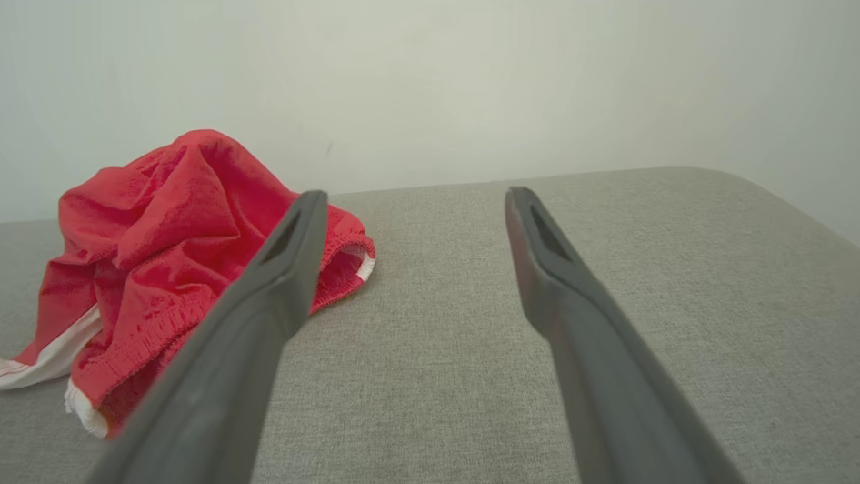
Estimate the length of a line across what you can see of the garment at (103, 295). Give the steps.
Real size: about 18.4 cm
Opposite edges: (35, 382), (228, 137)
Apparent size = sqrt((228 - 35)^2 + (382 - 137)^2) = 312 px
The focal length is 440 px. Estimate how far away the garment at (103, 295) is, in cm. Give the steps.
Depth = focal length * real size / apparent size = 440 * 18.4 / 312 = 25.9 cm
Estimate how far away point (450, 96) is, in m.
0.600
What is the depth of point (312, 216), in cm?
10.2
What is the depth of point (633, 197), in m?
0.427
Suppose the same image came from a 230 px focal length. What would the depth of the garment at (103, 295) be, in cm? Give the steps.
Depth = focal length * real size / apparent size = 230 * 18.4 / 312 = 13.6 cm
